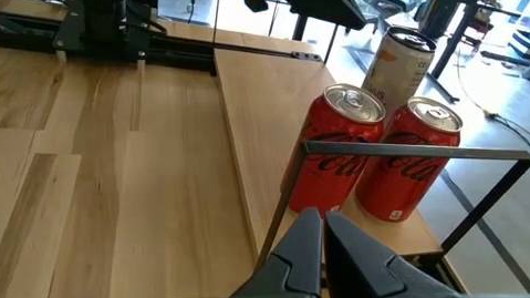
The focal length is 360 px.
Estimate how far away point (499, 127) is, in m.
2.861
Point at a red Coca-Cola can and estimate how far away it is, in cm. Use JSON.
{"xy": [397, 178], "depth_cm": 33.5}
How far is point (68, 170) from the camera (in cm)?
37.6
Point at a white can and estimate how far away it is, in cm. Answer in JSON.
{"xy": [395, 74], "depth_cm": 35.8}
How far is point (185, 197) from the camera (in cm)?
39.1
